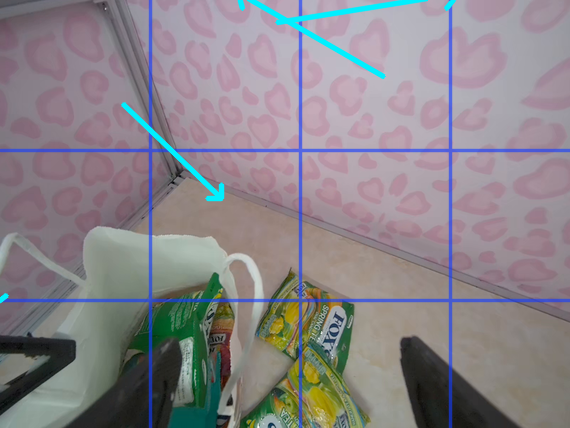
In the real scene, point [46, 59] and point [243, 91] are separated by three hundred twenty-seven millimetres, point to point.
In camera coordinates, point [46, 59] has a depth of four hundred nine millimetres.
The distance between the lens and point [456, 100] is three hundred fifty-five millimetres.
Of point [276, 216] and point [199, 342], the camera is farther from point [276, 216].
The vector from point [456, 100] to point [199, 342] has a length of four hundred sixty-seven millimetres.
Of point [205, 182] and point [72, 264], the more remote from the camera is point [205, 182].
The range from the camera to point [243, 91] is four hundred eighty-eight millimetres.
